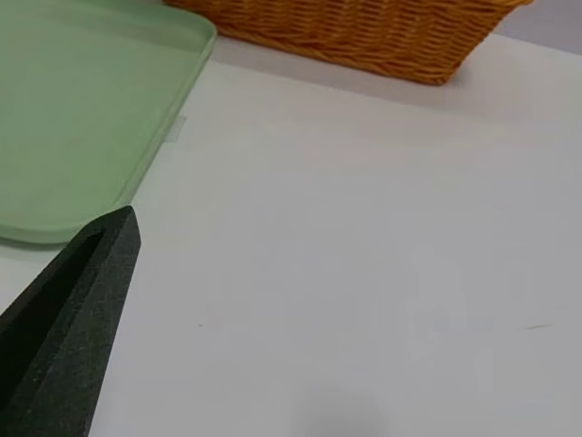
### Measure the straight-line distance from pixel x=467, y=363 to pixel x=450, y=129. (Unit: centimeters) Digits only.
21.1

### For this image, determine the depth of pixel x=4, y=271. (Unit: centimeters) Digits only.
25.0

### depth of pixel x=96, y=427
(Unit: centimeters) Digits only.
20.3

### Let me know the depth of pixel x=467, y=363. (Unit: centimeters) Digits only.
25.3

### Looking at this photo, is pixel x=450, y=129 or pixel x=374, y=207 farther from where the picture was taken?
pixel x=450, y=129

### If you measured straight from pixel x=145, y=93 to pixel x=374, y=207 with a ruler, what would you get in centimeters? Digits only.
15.6

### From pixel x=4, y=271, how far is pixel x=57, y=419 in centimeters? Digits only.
18.8

